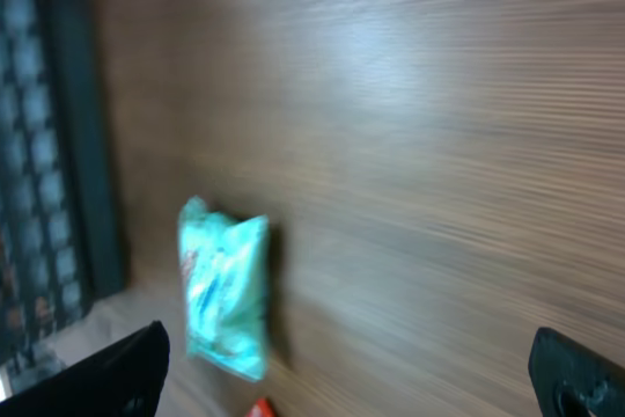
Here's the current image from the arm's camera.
Sideways move to line up with the teal packet at (222, 244), please. Round it. About 9 centimeters left.
What's the distance to the teal packet at (222, 244) from the camera position? Round it. Around 25 centimeters.
